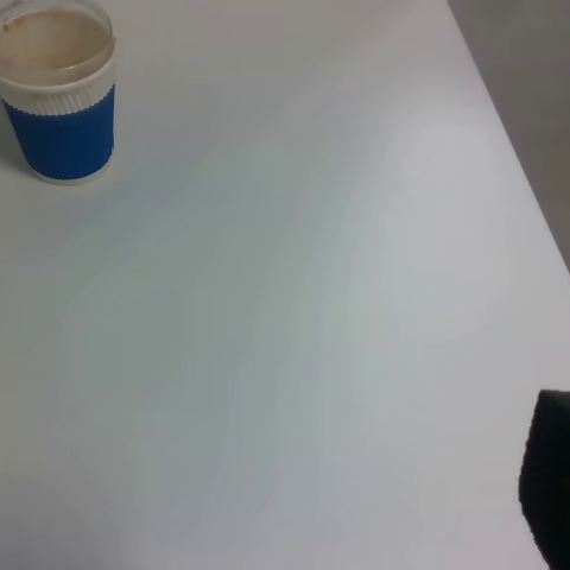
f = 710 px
Q1. Relative to the blue-sleeved cup, is the camera's pointing error a leftward one?
A1. No.

Q2. Which half of a mirrored copy of this photo contains the blue-sleeved cup, left or right?
A2. Right.

